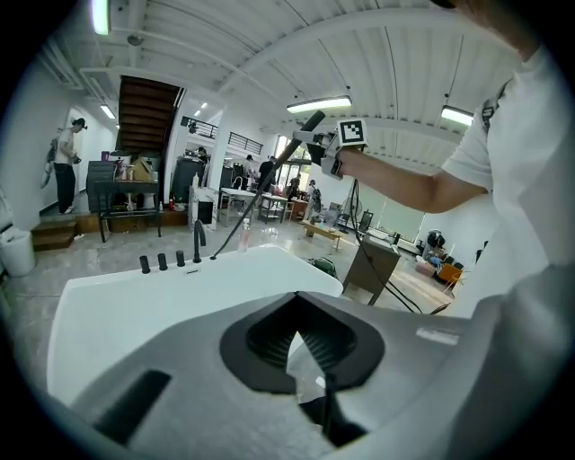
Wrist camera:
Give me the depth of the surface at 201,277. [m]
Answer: 0.726 m
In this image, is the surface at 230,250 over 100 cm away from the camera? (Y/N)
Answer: Y
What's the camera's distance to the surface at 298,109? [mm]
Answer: 2009 mm
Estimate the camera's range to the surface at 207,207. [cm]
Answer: 225.8 cm
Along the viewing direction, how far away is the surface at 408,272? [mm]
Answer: 2763 mm
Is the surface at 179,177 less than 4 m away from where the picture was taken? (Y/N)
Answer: Y
